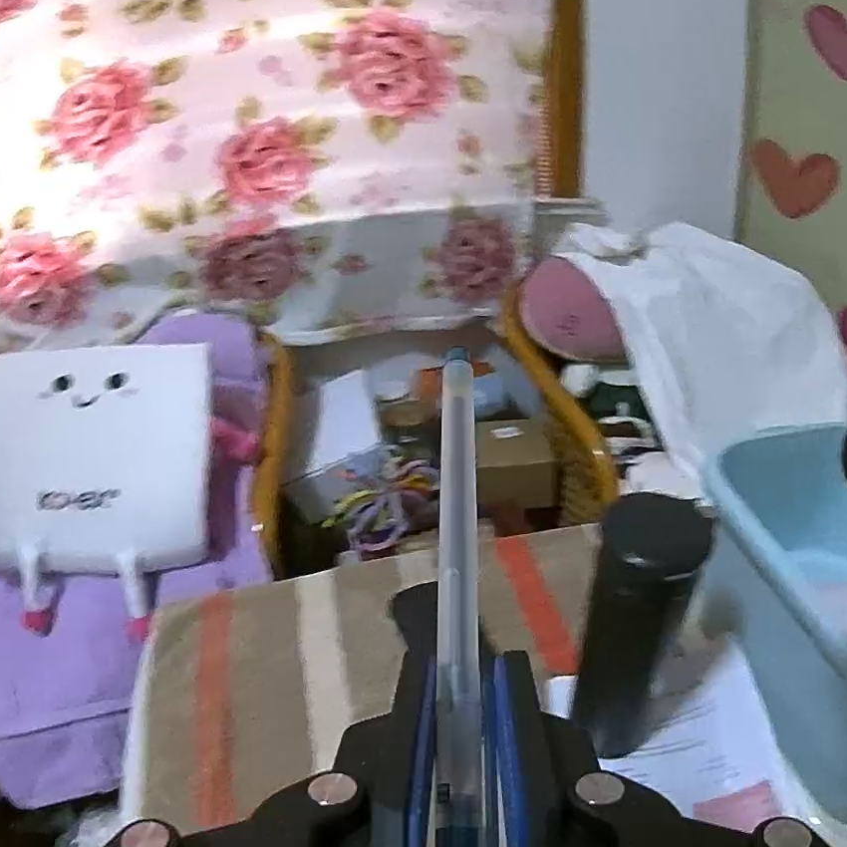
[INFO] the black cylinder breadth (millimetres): 55
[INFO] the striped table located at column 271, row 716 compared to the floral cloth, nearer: striped table
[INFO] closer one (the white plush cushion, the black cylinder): black cylinder
